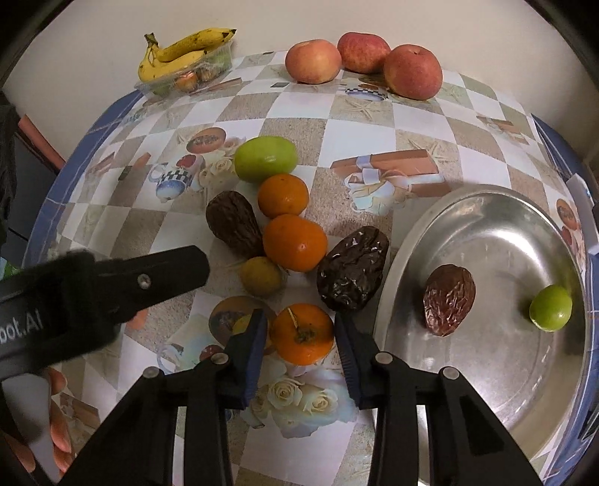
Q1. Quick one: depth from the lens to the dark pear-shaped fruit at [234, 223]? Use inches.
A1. 5.8 inches

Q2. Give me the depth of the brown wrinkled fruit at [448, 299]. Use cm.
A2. 11.1 centimeters

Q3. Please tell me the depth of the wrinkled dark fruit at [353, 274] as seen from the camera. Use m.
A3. 0.121 meters

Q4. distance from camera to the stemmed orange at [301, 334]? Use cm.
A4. 11.3 centimeters

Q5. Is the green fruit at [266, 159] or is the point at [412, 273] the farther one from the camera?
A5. The green fruit at [266, 159]

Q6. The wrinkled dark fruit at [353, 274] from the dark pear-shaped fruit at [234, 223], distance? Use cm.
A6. 8.3 centimeters

